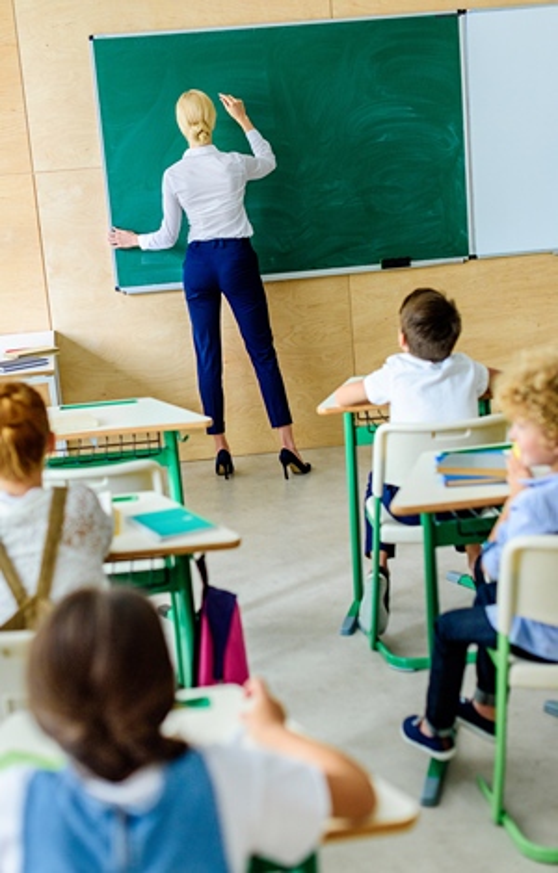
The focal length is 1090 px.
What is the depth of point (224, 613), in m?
2.529
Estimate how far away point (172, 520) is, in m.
2.502
